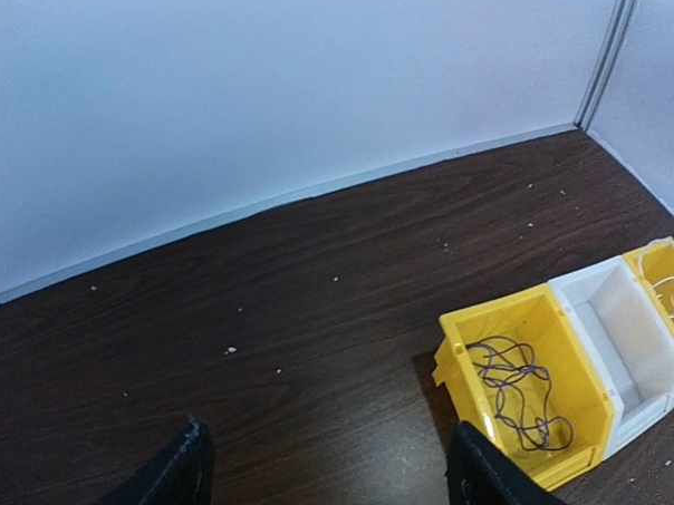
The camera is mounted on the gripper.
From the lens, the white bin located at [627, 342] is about 32.0 cm away.
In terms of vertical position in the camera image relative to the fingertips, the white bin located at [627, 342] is further up.
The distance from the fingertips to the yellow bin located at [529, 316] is 31.2 cm.
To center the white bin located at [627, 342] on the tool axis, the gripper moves 33.5 cm right and 14.1 cm down.
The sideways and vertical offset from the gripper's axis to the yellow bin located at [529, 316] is 19.8 cm right and 11.1 cm down.
